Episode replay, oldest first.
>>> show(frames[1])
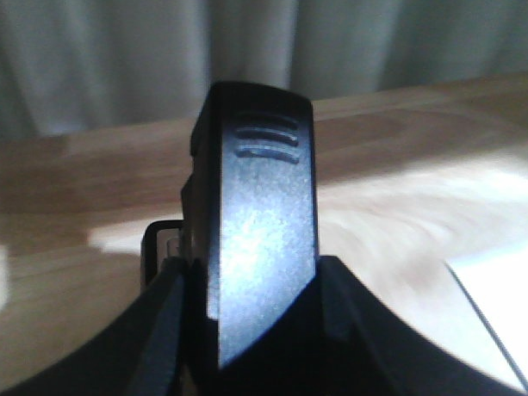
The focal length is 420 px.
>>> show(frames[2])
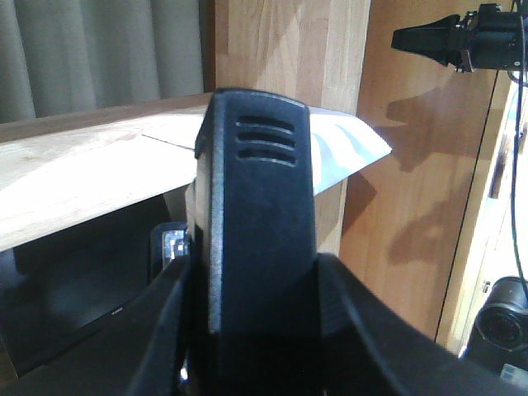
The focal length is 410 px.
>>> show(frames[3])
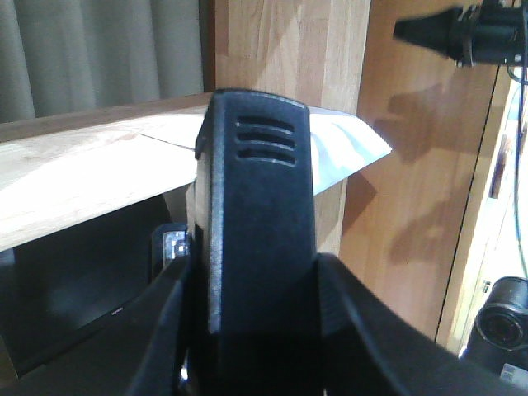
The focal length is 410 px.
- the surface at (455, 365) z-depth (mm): 68
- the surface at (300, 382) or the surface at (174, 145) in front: surface at (300, 382)
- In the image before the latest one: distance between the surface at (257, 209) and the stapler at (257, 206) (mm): 1
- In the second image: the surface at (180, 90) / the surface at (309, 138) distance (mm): 751
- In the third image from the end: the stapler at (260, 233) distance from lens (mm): 102
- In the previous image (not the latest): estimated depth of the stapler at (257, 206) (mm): 107
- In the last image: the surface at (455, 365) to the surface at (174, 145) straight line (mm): 390
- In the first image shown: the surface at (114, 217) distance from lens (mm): 262
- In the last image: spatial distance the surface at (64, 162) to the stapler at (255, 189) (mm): 306
